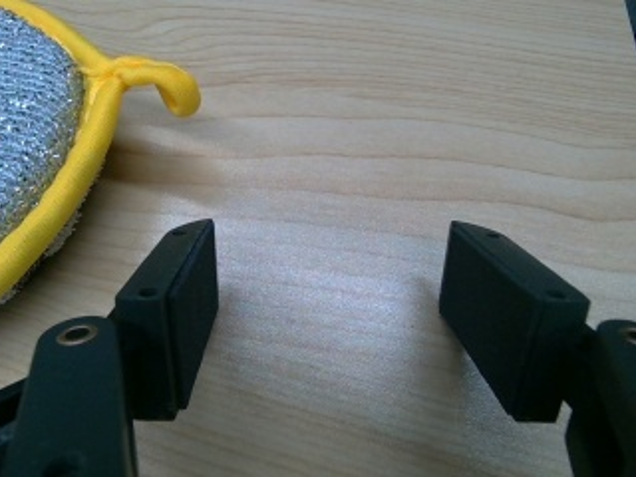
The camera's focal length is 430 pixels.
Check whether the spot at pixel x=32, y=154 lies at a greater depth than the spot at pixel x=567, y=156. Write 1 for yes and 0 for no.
0
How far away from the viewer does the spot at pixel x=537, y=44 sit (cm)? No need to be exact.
About 16 cm from the camera.
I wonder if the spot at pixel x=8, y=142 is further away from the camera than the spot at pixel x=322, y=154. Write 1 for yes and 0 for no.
0
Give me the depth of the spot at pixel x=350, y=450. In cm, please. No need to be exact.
Depth: 10 cm.
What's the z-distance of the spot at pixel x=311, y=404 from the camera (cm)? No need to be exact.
Depth: 10 cm.
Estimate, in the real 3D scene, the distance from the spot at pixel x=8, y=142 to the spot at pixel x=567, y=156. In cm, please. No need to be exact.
Roughly 15 cm in a straight line.
